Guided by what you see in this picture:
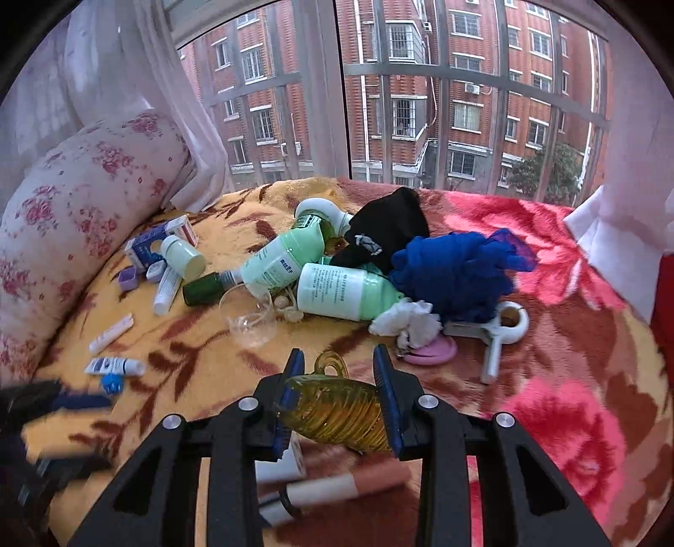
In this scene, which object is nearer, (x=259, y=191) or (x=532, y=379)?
(x=532, y=379)

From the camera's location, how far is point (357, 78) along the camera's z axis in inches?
13.91

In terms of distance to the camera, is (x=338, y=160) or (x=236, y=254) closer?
(x=236, y=254)

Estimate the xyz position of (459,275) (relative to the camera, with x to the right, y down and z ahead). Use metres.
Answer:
(0.095, -0.013, 0.189)

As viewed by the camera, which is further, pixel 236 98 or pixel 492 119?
pixel 236 98

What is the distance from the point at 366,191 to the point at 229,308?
0.25 meters

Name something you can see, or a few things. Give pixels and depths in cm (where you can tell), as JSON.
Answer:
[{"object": "white pillow", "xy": [72, 202]}, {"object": "amber translucent bottle", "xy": [337, 412], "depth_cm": 9.8}, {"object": "red blanket", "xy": [569, 400]}, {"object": "yellow-orange blanket", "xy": [219, 337], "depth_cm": 23.6}]

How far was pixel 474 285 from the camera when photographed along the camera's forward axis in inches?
7.46

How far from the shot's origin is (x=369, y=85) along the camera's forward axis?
0.36 meters

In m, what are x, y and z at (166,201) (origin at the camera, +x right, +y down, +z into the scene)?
(-0.378, -0.198, 0.448)

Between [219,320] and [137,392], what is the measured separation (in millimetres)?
124

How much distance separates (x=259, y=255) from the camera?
0.813 ft

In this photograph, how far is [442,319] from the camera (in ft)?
0.67

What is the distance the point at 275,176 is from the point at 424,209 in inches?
15.47

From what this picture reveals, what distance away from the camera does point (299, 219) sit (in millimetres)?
292

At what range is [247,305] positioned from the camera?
265 mm

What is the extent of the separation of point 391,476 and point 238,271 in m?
0.26

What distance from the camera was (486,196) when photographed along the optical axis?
1.089ft
